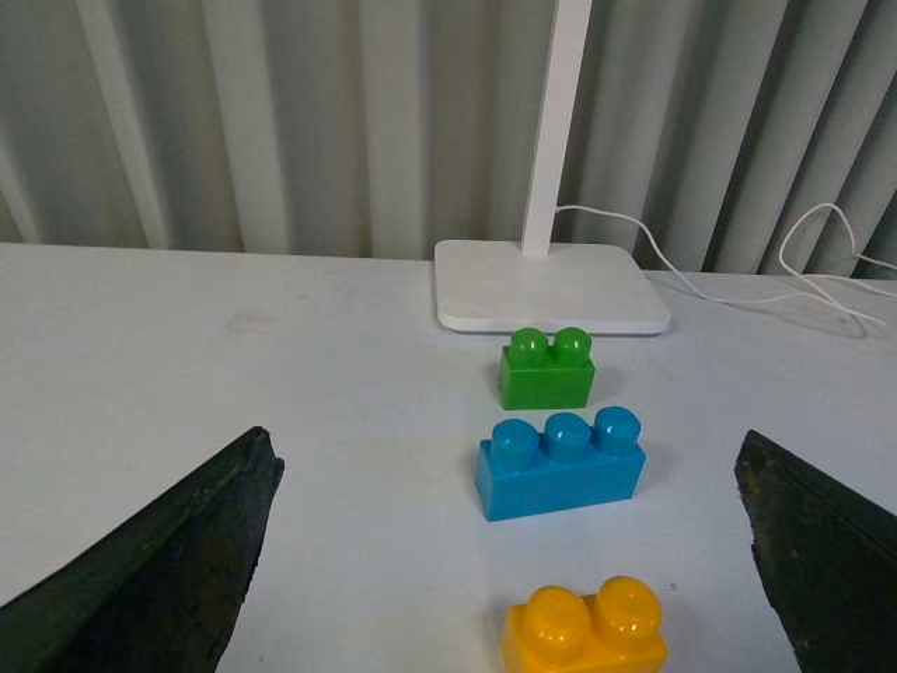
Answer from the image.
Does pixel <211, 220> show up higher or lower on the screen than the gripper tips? Higher
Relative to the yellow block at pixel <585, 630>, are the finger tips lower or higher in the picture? Higher
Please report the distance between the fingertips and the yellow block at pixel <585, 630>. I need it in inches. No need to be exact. 6 in
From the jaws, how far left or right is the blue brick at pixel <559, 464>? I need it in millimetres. Right: 53 mm
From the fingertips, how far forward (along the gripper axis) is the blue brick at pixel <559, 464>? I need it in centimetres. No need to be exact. 16 cm
